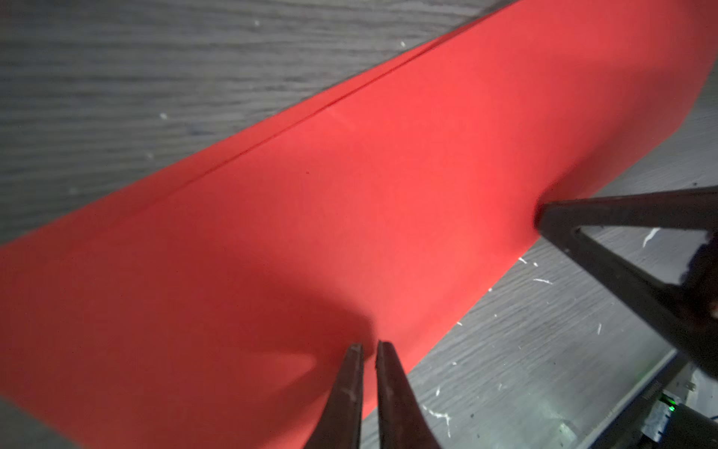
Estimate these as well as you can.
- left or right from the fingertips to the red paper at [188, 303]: left
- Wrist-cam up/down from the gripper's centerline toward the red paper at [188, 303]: up
